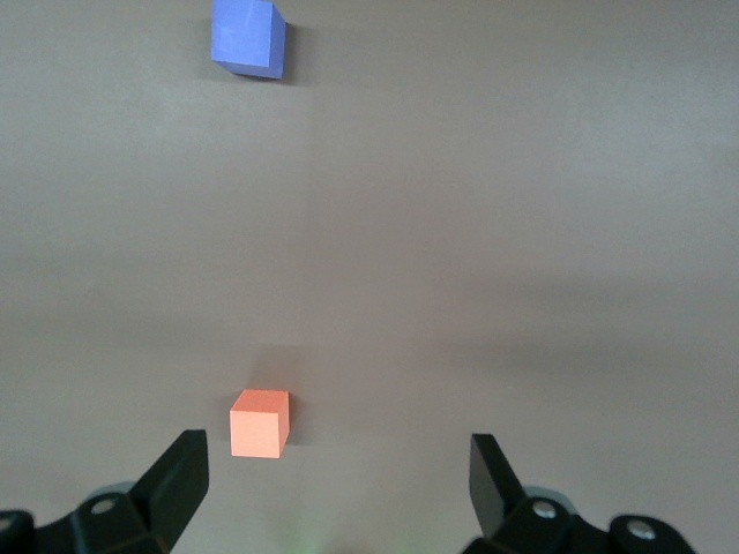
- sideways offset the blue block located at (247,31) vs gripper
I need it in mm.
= 111 left
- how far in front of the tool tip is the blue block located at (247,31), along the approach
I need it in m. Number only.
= 0.314
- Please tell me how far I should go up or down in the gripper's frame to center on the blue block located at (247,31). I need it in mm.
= 272 up
